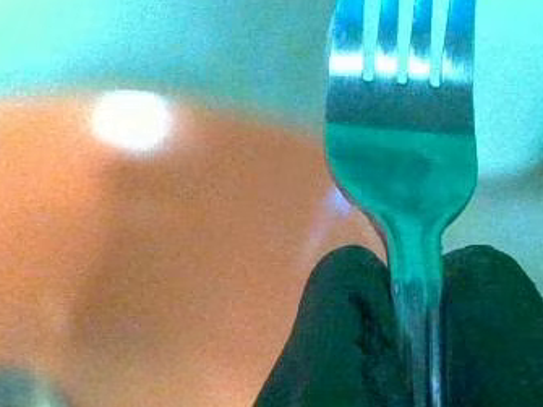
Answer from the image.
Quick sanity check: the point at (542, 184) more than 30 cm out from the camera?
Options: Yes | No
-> No
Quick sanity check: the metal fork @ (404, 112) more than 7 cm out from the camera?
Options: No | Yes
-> Yes
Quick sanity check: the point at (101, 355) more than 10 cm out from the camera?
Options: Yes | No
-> Yes
